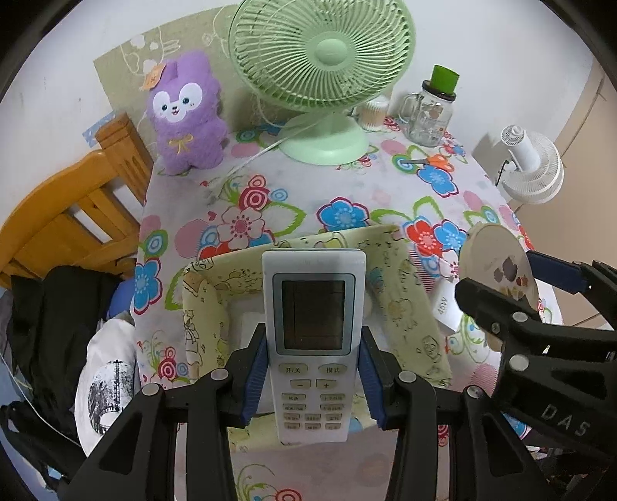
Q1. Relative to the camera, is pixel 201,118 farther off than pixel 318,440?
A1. yes

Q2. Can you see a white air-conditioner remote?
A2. yes

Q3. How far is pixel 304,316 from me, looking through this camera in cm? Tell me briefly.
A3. 10.0 cm, roughly.

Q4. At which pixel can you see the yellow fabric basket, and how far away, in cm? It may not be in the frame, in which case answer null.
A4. 409,278, 19.0 cm

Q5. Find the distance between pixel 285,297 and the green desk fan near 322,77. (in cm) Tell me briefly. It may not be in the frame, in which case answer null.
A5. I get 24.7 cm.

